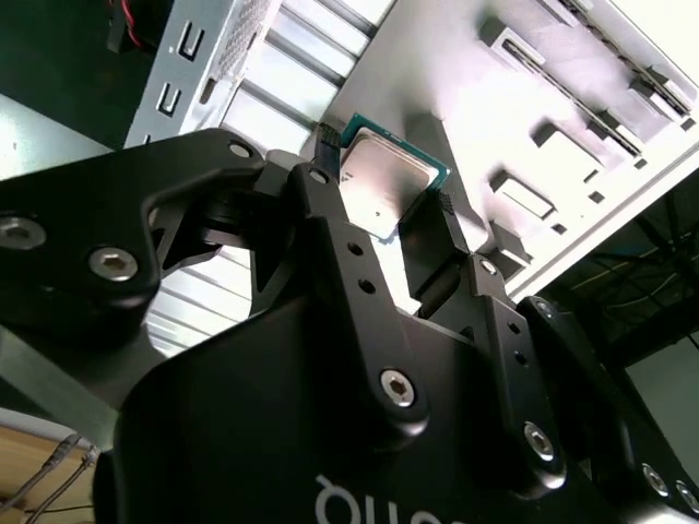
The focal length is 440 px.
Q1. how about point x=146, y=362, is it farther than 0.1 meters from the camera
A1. no

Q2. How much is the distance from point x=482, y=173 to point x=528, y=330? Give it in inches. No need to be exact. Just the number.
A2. 11

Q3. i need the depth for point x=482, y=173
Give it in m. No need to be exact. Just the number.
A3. 0.35

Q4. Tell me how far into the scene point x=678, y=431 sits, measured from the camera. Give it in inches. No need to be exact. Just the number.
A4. 45

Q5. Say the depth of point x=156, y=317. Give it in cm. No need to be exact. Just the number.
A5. 47

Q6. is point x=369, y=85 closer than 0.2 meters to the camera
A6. no

